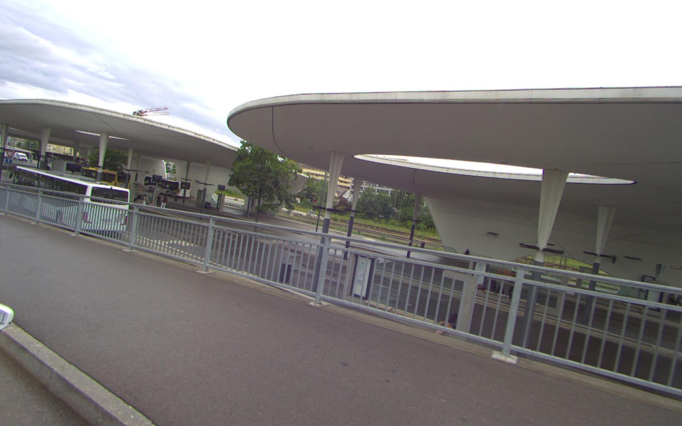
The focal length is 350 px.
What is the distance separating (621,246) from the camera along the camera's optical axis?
3565cm

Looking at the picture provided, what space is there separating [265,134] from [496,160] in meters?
10.5

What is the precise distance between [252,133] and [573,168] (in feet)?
46.6

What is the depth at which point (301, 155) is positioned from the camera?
68.1ft

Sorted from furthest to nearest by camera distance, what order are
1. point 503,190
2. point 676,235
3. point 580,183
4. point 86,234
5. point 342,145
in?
point 676,235 > point 503,190 > point 580,183 > point 342,145 > point 86,234

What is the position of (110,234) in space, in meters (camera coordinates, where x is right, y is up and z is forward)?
(-5.36, -0.26, 8.09)

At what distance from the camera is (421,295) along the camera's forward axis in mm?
21117

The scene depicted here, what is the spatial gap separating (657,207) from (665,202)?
105 cm

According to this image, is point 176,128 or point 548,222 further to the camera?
point 176,128

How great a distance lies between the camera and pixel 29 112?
87.8ft

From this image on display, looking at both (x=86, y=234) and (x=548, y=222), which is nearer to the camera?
(x=86, y=234)

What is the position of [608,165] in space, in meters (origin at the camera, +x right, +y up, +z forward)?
(7.73, 1.61, 10.20)

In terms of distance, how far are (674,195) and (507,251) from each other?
89.2 ft

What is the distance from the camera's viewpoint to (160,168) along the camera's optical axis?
77455mm

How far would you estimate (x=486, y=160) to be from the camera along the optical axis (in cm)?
1274

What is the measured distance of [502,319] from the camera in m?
18.6

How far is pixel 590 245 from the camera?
37.0 metres

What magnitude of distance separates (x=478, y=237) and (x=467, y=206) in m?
3.95

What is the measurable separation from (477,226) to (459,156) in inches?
1282

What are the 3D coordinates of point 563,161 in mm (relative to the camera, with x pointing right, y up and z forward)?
(6802, 1800, 10766)

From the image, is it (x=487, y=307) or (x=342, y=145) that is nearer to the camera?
(x=342, y=145)

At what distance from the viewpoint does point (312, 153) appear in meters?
19.0

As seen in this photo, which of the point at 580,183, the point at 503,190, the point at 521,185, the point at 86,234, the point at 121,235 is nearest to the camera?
the point at 121,235
